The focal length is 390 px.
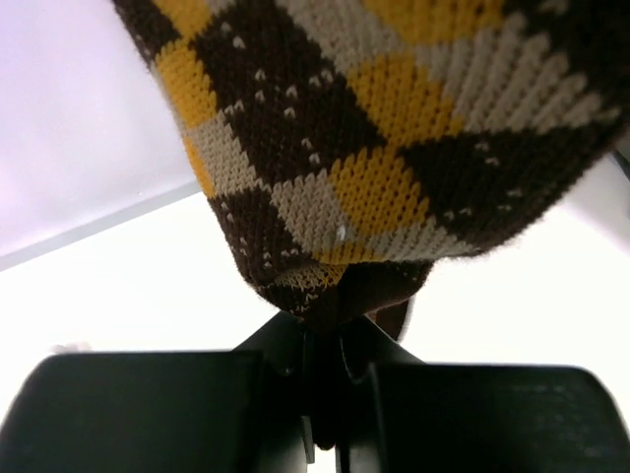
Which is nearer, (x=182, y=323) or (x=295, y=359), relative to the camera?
(x=295, y=359)

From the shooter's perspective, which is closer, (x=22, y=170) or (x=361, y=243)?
(x=361, y=243)

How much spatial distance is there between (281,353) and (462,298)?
0.968ft

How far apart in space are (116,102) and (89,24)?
0.07 meters

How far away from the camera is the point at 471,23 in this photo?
0.140 ft

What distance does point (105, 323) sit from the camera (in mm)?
330

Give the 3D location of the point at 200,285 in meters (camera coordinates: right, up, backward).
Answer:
(-0.109, -0.044, -0.351)

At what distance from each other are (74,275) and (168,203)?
0.371 feet

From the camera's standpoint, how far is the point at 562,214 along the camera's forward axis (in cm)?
39.2

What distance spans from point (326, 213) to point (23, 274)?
0.41 m

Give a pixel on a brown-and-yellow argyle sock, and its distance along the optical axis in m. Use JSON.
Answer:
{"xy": [374, 148], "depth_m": 0.054}

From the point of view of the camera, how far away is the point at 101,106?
0.33m

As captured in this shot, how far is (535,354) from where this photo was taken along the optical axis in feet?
1.01

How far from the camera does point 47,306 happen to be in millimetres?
340

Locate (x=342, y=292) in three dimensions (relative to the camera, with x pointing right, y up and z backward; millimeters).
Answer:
(5, -13, -88)

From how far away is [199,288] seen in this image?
349 mm

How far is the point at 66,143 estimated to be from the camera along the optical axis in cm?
33.8
